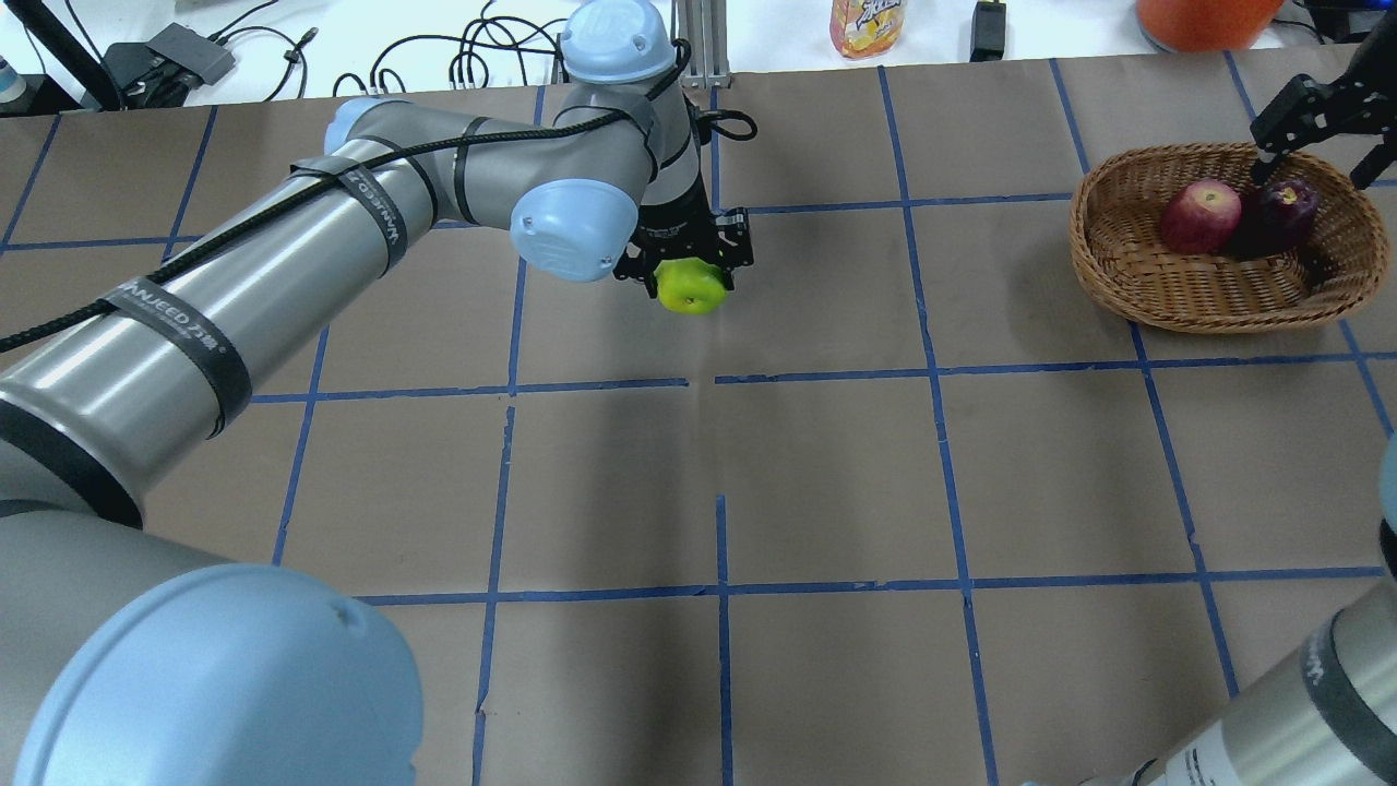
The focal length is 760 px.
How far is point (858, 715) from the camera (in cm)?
72.9
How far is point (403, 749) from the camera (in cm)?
27.7
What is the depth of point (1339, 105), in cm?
62.9
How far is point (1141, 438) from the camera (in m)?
0.831
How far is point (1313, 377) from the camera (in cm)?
84.7
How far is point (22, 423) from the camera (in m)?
0.290
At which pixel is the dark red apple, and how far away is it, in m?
(1278, 221), 0.834 m
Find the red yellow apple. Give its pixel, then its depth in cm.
(1203, 217), 84.4 cm
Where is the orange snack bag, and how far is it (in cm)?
(859, 28), 113.7 cm
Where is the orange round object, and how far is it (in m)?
(1191, 25), 1.096 m
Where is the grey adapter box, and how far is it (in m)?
(206, 58), 1.231 m
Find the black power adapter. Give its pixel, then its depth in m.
(988, 16), 1.177 m
